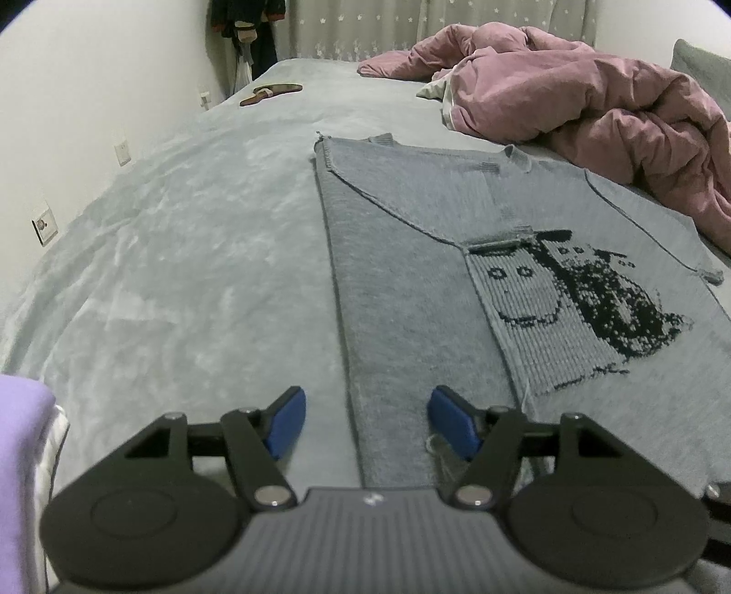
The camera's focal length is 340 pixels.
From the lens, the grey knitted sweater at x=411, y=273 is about 21.4 cm away.
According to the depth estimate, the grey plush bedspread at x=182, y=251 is 23.2 cm from the camera.
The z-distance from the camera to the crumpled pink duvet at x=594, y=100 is 34.5 cm.
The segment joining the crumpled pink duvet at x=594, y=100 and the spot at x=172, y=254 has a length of 56.1 cm.
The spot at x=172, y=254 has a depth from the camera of 23.0 cm.
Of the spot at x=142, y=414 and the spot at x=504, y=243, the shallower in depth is the spot at x=142, y=414.
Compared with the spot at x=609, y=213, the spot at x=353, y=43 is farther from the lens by 139.8 cm.
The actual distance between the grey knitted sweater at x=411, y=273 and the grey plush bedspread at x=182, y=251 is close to 17.5 cm.
